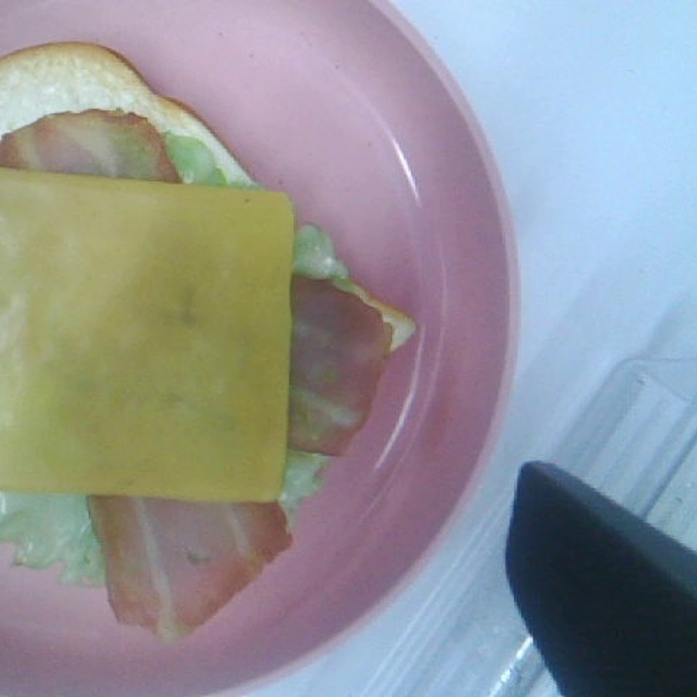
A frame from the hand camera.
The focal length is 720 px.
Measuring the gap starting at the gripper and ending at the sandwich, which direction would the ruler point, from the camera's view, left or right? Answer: left
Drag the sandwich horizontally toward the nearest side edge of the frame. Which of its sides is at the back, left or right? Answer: right
